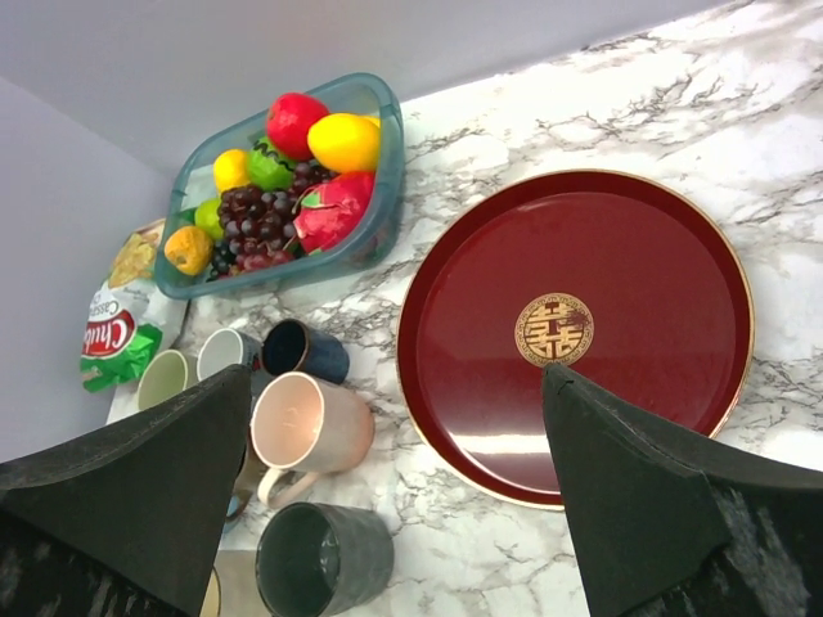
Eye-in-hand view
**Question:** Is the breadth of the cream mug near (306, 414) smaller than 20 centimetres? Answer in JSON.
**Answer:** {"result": true}

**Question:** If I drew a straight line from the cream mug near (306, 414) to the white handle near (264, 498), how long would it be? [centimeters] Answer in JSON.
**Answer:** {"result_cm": 9.1}

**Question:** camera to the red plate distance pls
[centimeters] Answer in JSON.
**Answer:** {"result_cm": 45.2}

